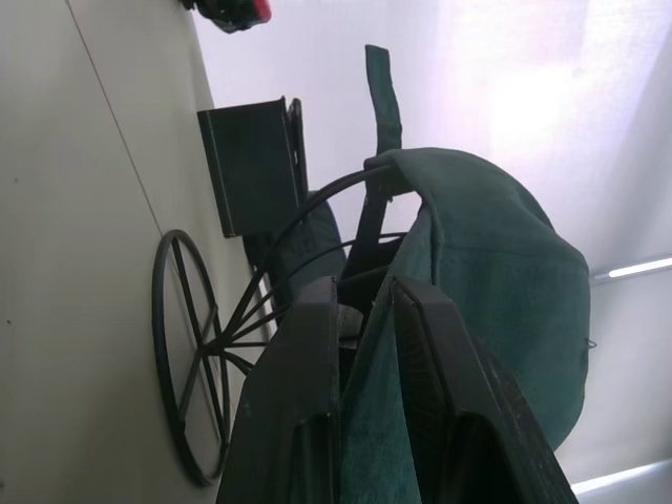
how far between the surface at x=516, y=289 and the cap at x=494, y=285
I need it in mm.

Approx. 10 mm.

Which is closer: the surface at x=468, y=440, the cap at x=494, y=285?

The surface at x=468, y=440.

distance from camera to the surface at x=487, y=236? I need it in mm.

Approx. 134 mm.

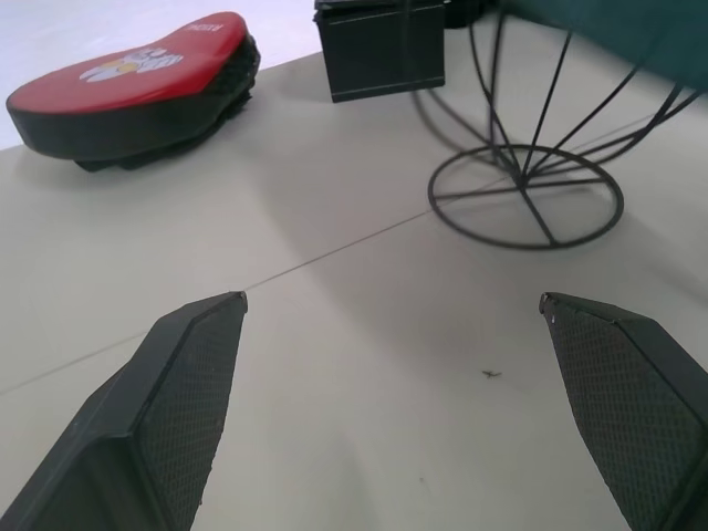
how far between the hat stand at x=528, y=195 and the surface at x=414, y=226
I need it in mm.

Approx. 81 mm.

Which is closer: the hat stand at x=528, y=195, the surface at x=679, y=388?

The surface at x=679, y=388.

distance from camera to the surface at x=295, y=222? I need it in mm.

Approx. 316 mm.

